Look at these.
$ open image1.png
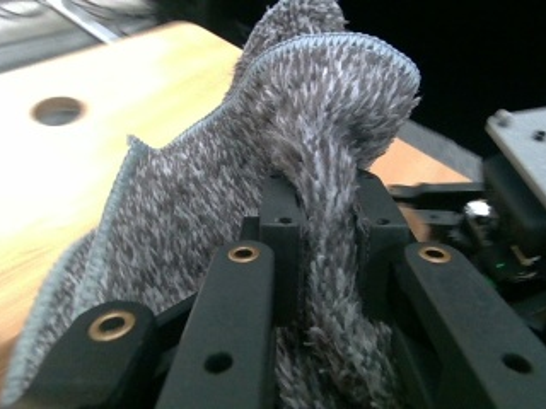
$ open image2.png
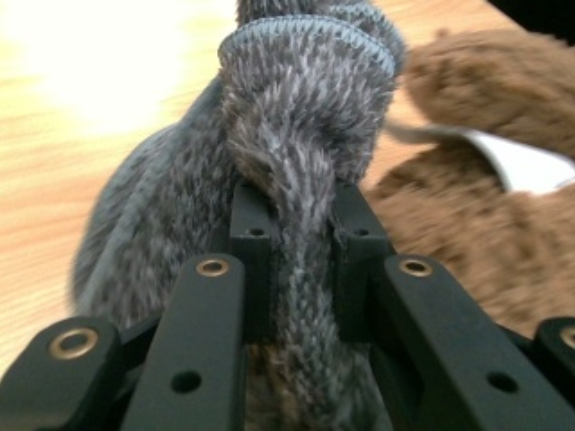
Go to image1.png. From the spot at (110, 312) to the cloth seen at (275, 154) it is 5.9 centimetres.
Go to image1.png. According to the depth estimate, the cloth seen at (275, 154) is 10.5 centimetres from the camera.
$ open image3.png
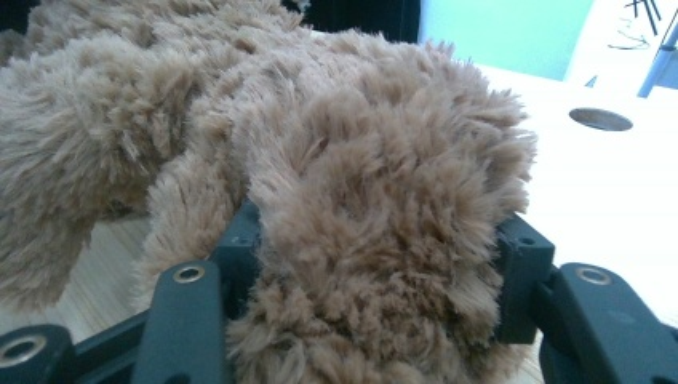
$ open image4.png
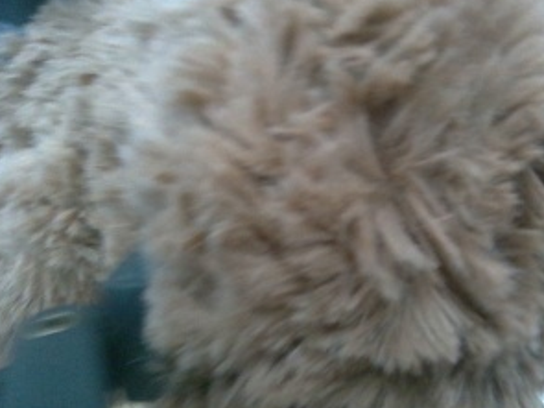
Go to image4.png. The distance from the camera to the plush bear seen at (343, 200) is 6.3 centimetres.
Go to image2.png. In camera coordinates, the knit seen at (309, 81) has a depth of 9.8 centimetres.
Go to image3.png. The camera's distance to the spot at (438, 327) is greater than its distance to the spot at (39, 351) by 2.1 centimetres.
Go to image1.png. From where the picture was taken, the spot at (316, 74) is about 10.5 centimetres away.
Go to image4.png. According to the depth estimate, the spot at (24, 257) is 10.3 centimetres from the camera.
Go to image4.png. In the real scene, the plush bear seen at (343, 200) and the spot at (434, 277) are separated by 1.9 centimetres, point to point.
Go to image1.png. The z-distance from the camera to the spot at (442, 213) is 19.8 centimetres.
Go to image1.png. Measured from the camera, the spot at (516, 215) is 14.3 centimetres away.
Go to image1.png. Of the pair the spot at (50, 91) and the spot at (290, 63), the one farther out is the spot at (50, 91).
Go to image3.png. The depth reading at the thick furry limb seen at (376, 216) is 7.5 centimetres.
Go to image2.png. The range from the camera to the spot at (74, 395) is 4.9 centimetres.
